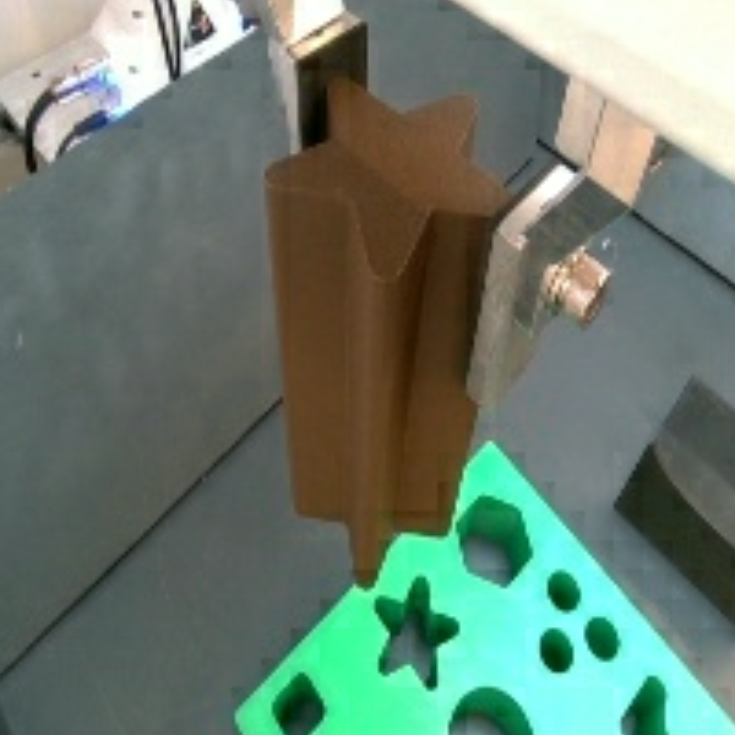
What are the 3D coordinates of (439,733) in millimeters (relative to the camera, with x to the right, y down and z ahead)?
(43, 165, 338)

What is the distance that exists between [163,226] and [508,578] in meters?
0.332

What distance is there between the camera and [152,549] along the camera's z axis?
44.5 centimetres

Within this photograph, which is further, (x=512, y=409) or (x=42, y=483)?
(x=512, y=409)

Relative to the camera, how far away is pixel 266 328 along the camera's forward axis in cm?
49.6

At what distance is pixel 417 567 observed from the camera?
38.7 centimetres

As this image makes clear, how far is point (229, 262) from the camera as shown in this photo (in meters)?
0.474

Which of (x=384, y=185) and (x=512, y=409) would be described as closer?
(x=384, y=185)

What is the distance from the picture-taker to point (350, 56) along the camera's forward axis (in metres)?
0.151

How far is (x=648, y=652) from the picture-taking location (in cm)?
36.0

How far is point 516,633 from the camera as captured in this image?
1.203 ft

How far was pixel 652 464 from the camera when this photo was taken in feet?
1.350

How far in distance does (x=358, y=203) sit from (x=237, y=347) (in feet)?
1.212

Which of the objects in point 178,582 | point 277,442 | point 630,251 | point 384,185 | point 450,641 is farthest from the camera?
point 630,251

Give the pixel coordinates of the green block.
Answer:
(295, 703)

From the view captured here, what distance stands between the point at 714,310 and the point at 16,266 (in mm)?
601

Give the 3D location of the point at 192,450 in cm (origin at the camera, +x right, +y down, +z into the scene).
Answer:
(-14.2, 5.1, 46.6)

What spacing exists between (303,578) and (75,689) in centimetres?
16.9
